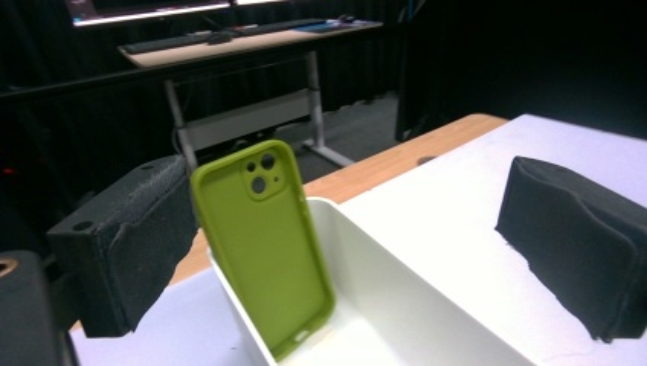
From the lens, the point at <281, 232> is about 24.6 cm away.
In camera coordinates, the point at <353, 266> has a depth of 25.2 cm.
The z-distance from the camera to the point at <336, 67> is 239.9 cm.
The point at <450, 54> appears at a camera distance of 144.5 cm.
